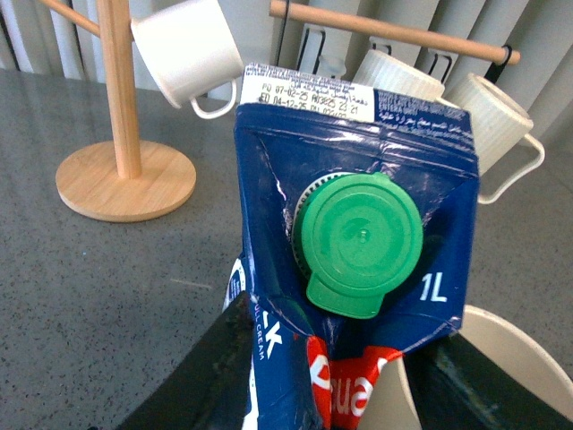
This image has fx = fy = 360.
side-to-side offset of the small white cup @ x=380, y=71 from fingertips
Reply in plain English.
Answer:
My estimate is 2.8in to the right.
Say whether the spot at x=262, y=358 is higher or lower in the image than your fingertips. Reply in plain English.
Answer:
The spot at x=262, y=358 is lower in the image.
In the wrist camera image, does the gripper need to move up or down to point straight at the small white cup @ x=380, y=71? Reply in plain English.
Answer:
Move the hand up.
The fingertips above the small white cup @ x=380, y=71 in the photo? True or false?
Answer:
False.
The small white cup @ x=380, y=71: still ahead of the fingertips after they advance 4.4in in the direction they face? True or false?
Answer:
true
